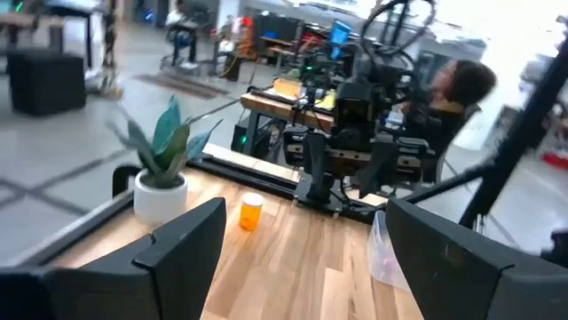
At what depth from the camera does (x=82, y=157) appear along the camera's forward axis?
7.570ft

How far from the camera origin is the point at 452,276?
0.235ft

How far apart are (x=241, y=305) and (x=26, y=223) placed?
1.78 metres

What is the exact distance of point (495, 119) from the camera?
15.196 ft

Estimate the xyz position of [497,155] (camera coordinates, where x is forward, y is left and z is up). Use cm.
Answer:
(62.1, -46.2, 1.6)

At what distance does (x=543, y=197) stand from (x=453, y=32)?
2639 millimetres

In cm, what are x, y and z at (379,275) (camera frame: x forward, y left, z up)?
(56.6, -18.5, -22.3)

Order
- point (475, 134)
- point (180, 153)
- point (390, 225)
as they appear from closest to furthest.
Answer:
point (390, 225) → point (180, 153) → point (475, 134)

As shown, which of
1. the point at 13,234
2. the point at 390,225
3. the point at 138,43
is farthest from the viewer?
the point at 138,43

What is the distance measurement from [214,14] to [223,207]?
539.2 cm

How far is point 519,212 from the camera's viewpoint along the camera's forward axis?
3.19m

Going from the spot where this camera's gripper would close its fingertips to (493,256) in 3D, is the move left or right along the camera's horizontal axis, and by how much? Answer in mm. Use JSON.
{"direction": "right", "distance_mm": 36}

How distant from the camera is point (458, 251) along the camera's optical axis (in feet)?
0.23

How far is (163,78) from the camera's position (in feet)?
16.91

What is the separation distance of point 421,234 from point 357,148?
31.0 cm

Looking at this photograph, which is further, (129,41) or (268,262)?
(129,41)

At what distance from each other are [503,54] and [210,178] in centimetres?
512.1

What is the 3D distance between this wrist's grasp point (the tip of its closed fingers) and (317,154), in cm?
29.6

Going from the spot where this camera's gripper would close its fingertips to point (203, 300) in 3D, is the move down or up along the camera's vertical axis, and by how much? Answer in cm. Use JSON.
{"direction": "down", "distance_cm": 2.2}

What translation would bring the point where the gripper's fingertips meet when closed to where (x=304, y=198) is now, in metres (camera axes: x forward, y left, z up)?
(0.636, -0.039, -0.075)

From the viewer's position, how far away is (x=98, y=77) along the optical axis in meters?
3.67

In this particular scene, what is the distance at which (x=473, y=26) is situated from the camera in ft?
13.76

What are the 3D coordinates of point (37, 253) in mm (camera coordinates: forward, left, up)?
(431, 377, -139)

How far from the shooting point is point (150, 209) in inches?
21.74

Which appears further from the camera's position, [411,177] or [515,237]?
[515,237]

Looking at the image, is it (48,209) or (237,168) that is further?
(48,209)
